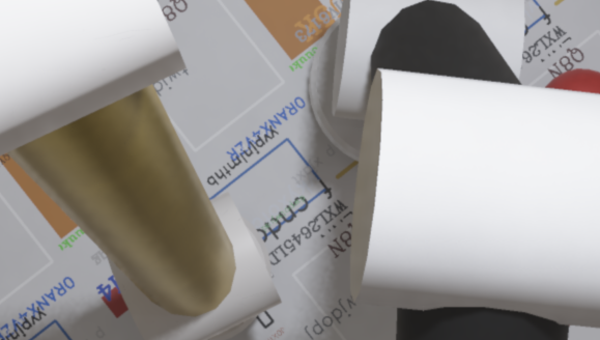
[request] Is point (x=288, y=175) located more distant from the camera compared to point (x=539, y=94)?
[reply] Yes.
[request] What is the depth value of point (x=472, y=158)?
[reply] The camera is 50.7 cm from point (x=472, y=158).
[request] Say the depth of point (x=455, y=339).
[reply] Roughly 54.5 cm.
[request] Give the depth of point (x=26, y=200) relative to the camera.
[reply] Approximately 100.8 cm.
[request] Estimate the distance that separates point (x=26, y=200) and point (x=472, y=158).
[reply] Roughly 57.5 cm in a straight line.
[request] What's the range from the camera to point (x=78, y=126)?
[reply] 44.9 cm or so.
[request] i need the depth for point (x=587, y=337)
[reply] I'd say 102.1 cm.
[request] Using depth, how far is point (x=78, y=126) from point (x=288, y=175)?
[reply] Estimated: 57.3 cm.
